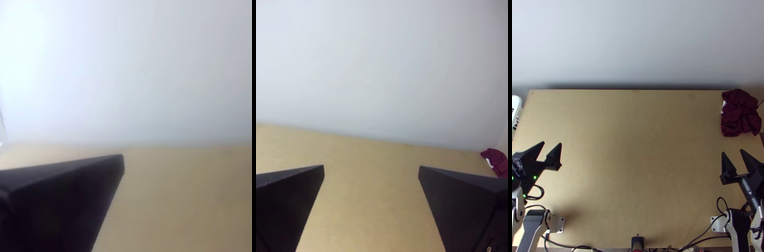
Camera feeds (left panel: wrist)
Guess how far the spot at (87,57) is from the lens.
A) 80.8 cm
B) 44.2 cm

A

Checking: how far is the spot at (151,37) from my camera right now?
A) 31.3 cm
B) 67.0 cm

B

which one is more distant the spot at (242,178) or the spot at (47,31)
A) the spot at (242,178)
B) the spot at (47,31)

B

